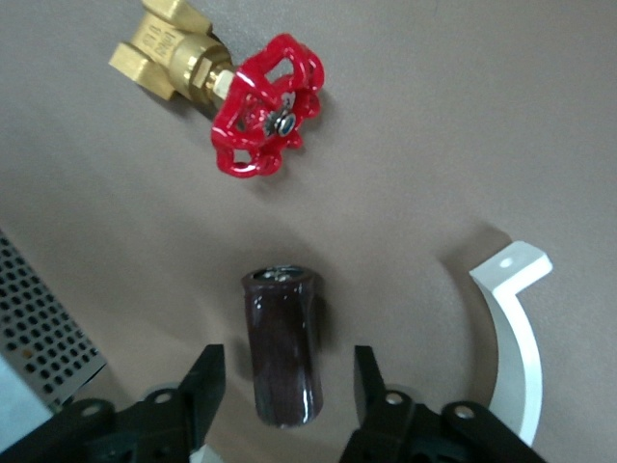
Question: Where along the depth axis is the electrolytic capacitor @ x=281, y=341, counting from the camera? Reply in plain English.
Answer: Approximately 14.6 centimetres.

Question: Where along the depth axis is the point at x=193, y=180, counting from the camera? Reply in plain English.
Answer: Approximately 16.3 centimetres.

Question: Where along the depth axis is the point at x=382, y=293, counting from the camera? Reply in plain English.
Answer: Approximately 17.1 centimetres.

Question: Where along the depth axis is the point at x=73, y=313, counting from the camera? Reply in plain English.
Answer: Approximately 17.5 centimetres.

